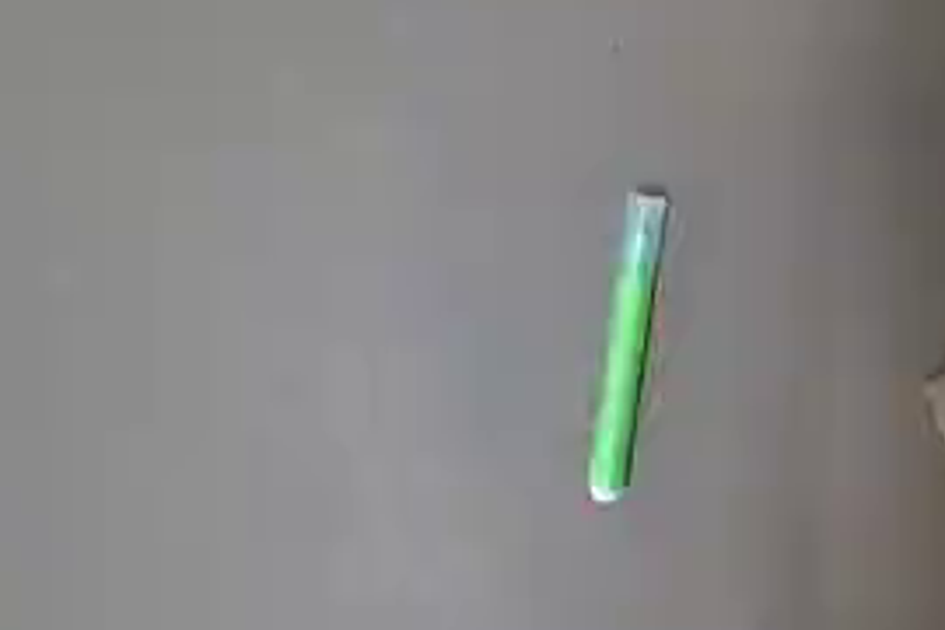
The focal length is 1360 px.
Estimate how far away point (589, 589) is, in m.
0.602
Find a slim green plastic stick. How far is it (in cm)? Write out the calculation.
Position in the image: (645, 211)
Endpoints: (604, 503), (647, 194)
Apparent size = √((647 − 604)² + (503 − 194)²) = 312 px
Physical size ≈ 13.5 cm
Distance from the camera = focal length × physical size ÷ apparent size = 1360 × 13.5 ÷ 312 = 58.8 cm
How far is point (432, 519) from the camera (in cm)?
59.8
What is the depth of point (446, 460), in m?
0.592
